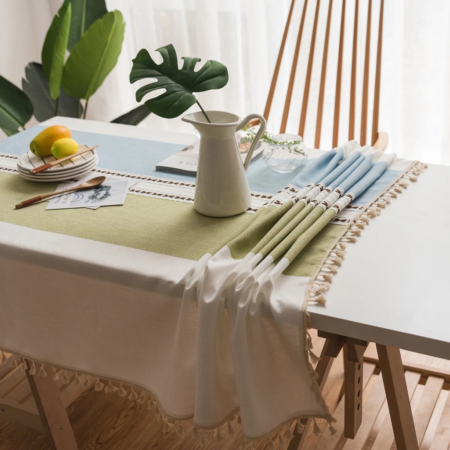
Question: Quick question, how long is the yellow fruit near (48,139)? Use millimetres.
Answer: 104 millimetres end to end.

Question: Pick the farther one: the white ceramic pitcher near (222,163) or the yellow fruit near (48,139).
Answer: Probably the yellow fruit.

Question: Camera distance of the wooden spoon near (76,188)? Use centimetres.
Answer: Roughly 177.6 centimetres.

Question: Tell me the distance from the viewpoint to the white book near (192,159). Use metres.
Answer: Roughly 1.916 metres.

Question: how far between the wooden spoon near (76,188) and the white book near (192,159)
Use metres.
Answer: Around 0.308 metres.

